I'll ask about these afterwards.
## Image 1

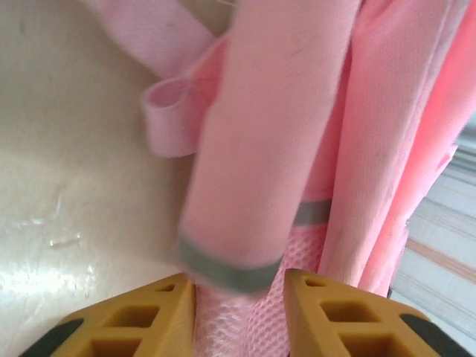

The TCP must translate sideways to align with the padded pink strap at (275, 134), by 0.3 in right.
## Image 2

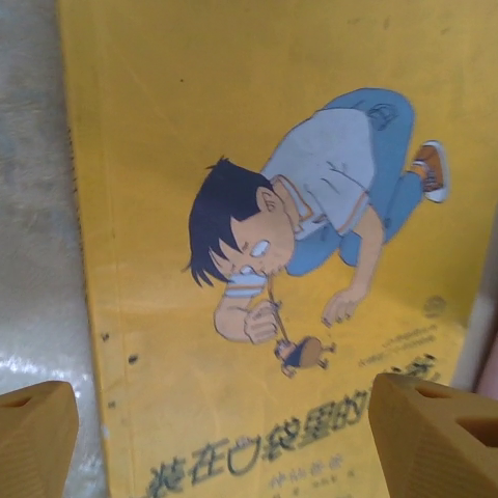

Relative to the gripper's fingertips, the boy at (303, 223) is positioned 1.0 in right, 0.8 in up and 2.3 in forward.
